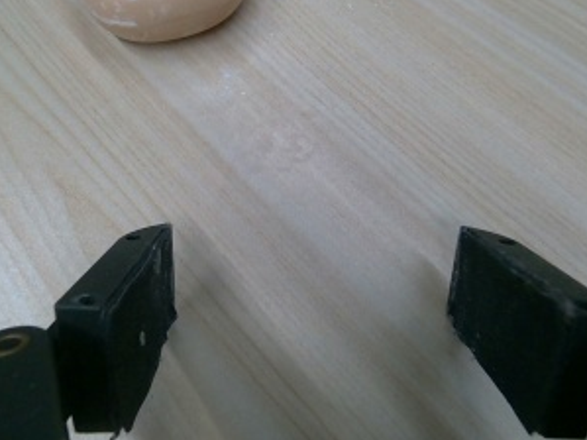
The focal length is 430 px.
**What's the depth of the point located at x=163, y=6 in this frame, in cm?**
about 11.5 centimetres

**Work out whether the point at x=434, y=405 or the point at x=462, y=124 is the more distant one.**
the point at x=462, y=124

**Judging from the image, how far is the point located at x=163, y=6 from the point at x=462, y=124, in cm?**
about 9.1 centimetres

**Tell me how far into the scene the point at x=385, y=319 sits, measured from the camera. [cm]**
about 10.7 centimetres

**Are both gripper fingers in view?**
Yes, one is at the lower left and the other at the lower right.

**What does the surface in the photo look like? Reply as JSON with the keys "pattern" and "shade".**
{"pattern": "wood grain", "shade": "light"}

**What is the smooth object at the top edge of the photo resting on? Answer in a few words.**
On a wood-grain surface

